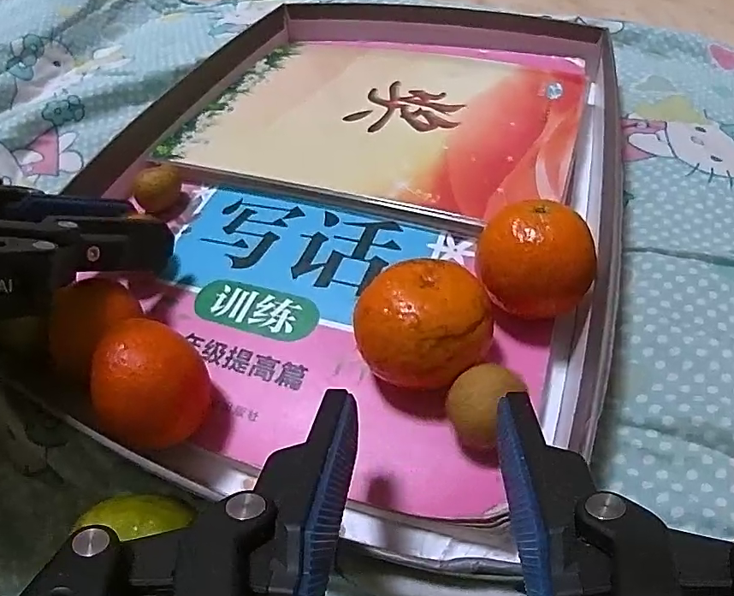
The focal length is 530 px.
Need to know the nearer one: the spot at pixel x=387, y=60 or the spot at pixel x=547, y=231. the spot at pixel x=547, y=231
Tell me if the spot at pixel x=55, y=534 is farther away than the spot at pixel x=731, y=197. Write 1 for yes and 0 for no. 0
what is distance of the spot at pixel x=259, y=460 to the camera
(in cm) 15.5 cm
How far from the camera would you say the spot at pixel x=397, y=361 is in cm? 14.7 cm
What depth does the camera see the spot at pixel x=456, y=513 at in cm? 13.4 cm
